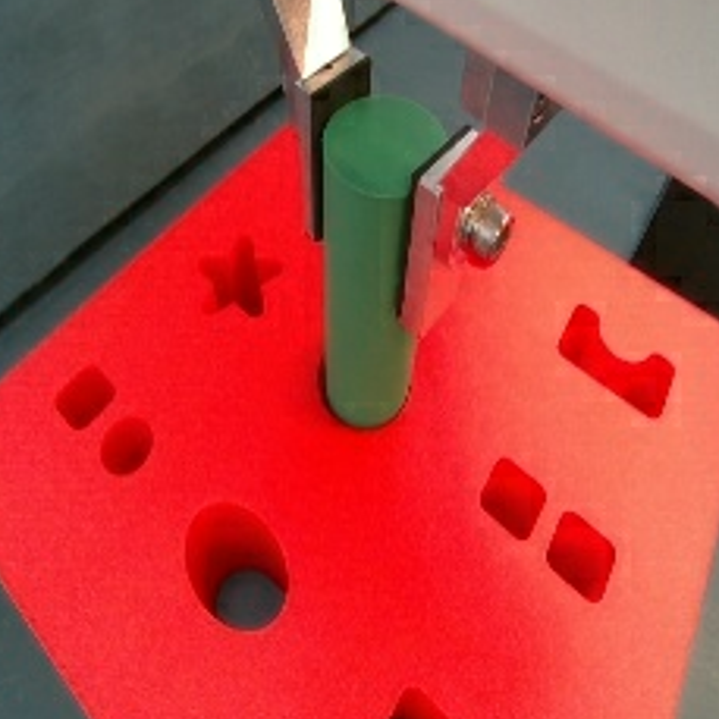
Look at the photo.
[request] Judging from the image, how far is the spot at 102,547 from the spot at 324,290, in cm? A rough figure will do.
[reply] approx. 9 cm
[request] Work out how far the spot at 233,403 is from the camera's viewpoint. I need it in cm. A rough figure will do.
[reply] approx. 18 cm
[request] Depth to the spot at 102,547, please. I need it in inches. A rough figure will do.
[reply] approx. 6 in
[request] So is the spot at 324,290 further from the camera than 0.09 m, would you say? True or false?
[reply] true
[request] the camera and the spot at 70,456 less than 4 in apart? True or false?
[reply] false
